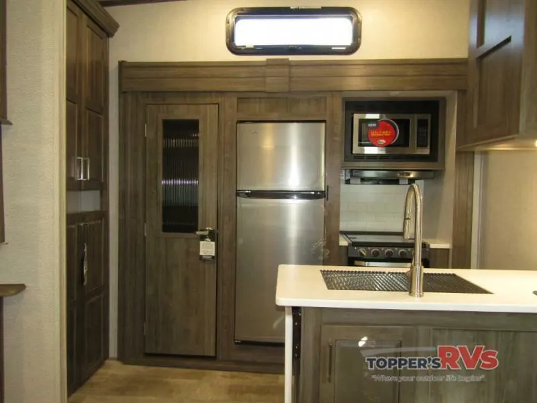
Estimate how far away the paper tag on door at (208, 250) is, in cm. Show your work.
Endpoints: (208, 239), (208, 259)
True span ≈ 14.4 cm
Span in the image = 259 − 239 = 20 px
Focal length ≈ 360 px
Distance from the camera = focal length × true span / span in the image = 360 × 14.4 / 20 = 259.2 cm
